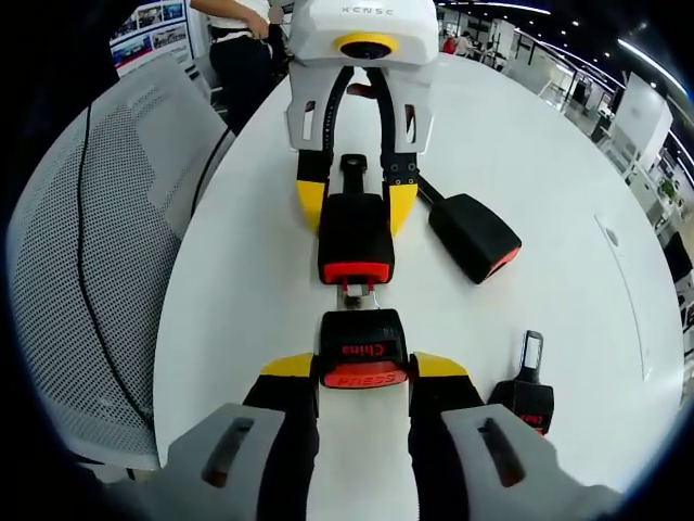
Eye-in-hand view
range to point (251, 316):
15 centimeters
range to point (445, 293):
17 centimeters
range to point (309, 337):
15 centimeters
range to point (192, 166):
22 centimeters
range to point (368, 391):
13 centimeters
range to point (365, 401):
13 centimeters
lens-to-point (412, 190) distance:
16 centimeters
